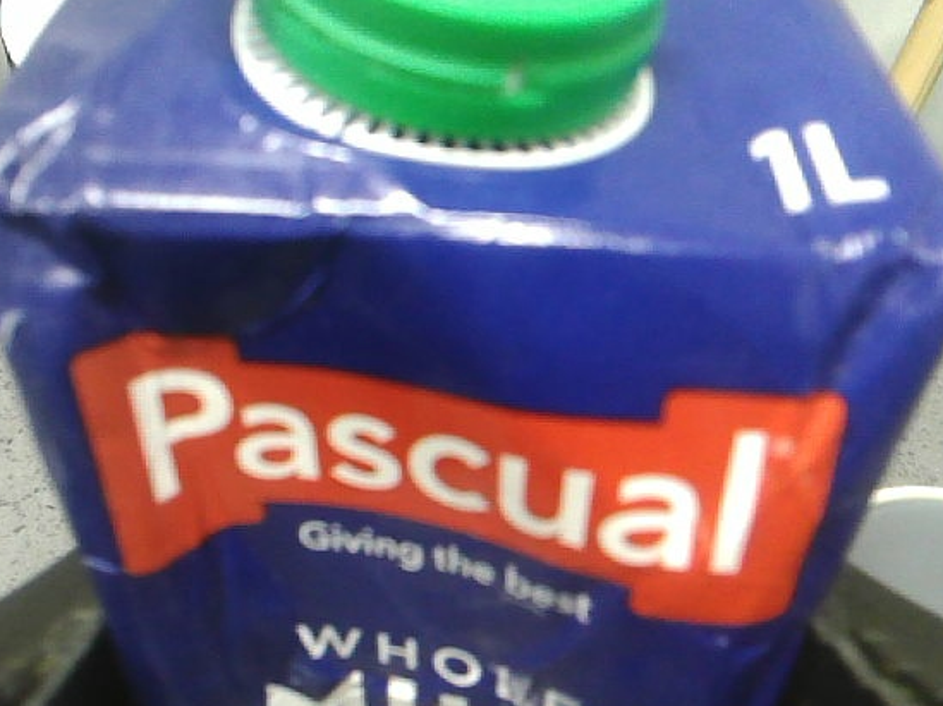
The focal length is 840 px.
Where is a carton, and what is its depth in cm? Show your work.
Pixel: (457, 301)
Endpoints: (12, 369), (931, 369)
Apparent span = 931 - 12 = 919 px
Real span ~ 5.9 cm
Distance = focal length * real span / apparent span = 840 * 5.9 / 919 = 5.4 cm
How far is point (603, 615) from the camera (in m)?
0.064
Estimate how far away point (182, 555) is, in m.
0.065
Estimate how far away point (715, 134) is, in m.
0.056
